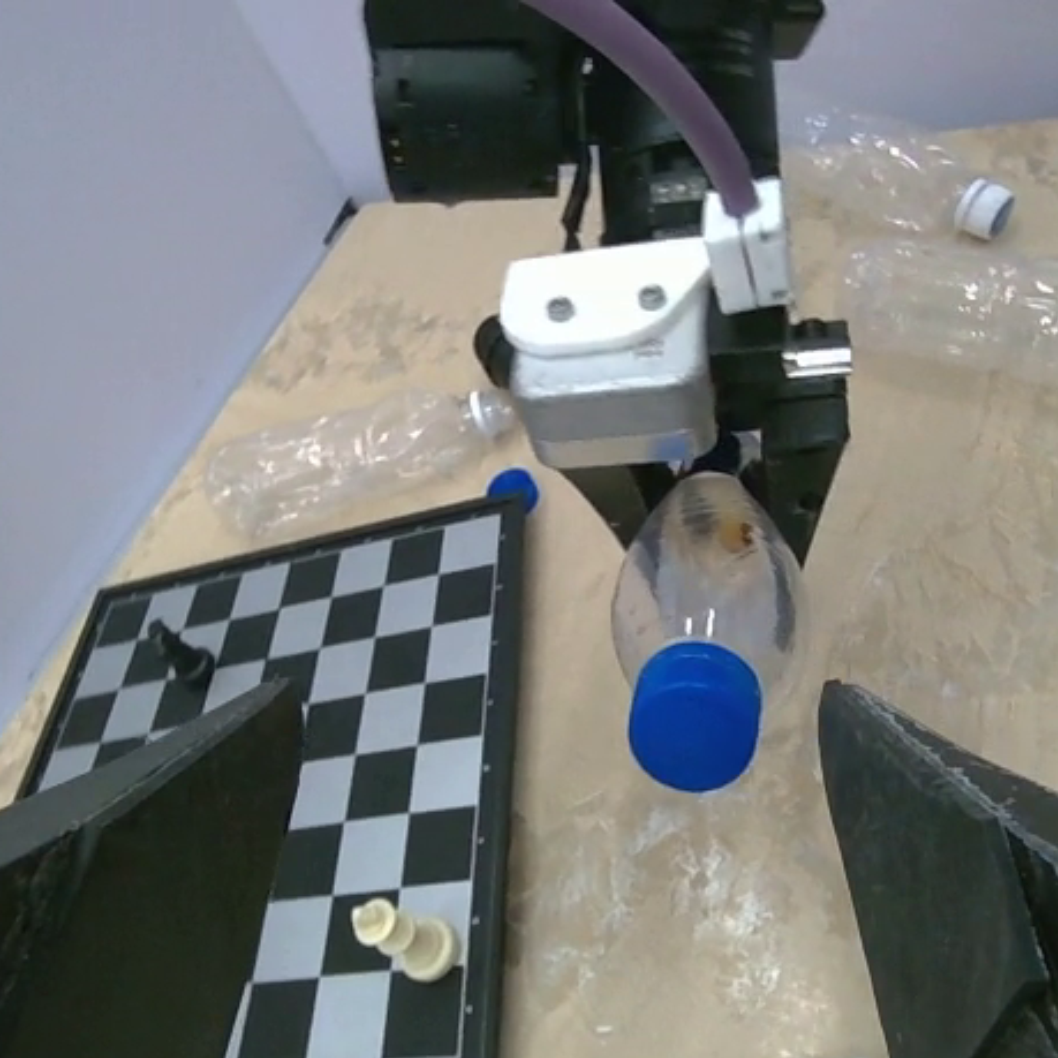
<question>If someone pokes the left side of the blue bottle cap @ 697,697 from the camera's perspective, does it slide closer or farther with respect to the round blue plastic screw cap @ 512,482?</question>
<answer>farther</answer>
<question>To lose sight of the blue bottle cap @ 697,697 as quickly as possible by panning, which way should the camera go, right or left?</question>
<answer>left</answer>
